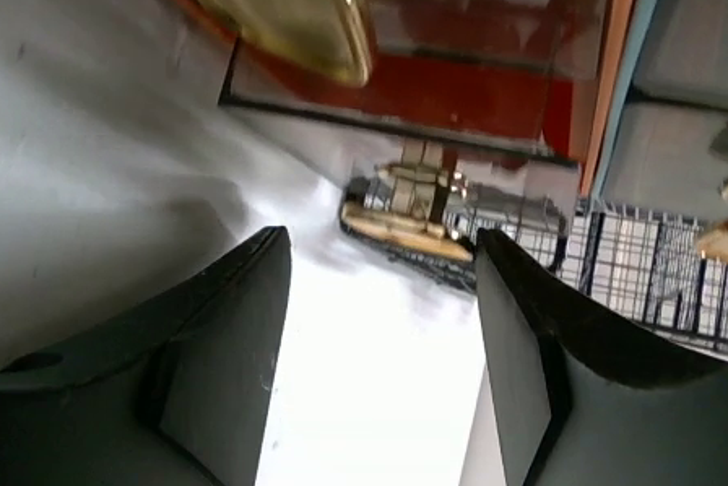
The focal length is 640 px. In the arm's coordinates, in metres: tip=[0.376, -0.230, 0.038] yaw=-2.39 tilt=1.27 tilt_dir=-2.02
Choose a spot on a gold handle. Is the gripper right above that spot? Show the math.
Gold handle: at (423, 218)
Spot straight below the gripper: (259, 216)
Offset right in the picture ≈ 0.008 m
Offset up in the picture ≈ 0.004 m
Picture right, in the arm's axes = (cos(yaw), sin(yaw)) = (cos(-2.39), sin(-2.39)) = (-0.731, -0.683)
Picture up, in the arm's axes = (-sin(yaw), cos(yaw)) = (0.683, -0.731)
Move = offset right · picture right + offset up · picture up = 0.008 · (-0.731, -0.683) + 0.004 · (0.683, -0.731) = (-0.003, -0.008) m
Goal = tip + move = (0.376, -0.230) + (-0.003, -0.008) = (0.373, -0.238) m
Distance to move = √((-0.003)² + (-0.008)²) = 0.009 m
Lined up (within 0.02 m)? 0.009 < 0.02, so yes
